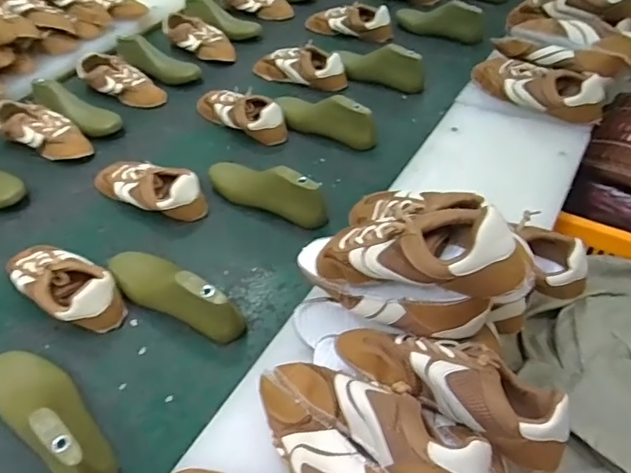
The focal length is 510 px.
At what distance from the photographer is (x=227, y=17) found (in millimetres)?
1287

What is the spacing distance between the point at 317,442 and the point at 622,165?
86.4 centimetres

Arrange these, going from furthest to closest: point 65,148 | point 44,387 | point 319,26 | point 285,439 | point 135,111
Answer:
point 319,26 → point 135,111 → point 65,148 → point 44,387 → point 285,439

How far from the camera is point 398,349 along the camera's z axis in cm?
47.7

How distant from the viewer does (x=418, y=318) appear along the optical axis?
48.5 cm

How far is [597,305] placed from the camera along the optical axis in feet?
2.566

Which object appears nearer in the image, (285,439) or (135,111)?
(285,439)

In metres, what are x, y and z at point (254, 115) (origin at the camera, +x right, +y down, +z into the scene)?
(-0.115, -0.231, 0.969)

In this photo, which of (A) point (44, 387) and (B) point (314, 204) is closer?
(A) point (44, 387)

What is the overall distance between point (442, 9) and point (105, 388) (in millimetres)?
1086

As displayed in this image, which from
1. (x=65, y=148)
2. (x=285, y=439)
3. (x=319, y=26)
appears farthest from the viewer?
(x=319, y=26)

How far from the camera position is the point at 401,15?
1.291m

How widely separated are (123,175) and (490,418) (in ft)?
2.279

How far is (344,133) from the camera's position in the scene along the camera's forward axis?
0.935 metres

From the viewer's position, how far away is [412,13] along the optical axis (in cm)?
127.5

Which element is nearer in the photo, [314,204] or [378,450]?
[378,450]

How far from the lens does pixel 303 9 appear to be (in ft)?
4.657

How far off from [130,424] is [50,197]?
493 millimetres

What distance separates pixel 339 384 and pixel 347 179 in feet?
1.638

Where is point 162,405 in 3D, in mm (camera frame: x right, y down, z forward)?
(-187, 207, 625)

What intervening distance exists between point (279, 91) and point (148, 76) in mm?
295

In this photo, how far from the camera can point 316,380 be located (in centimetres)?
47.4

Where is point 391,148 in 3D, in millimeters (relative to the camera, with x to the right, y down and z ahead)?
(140, -161, 925)
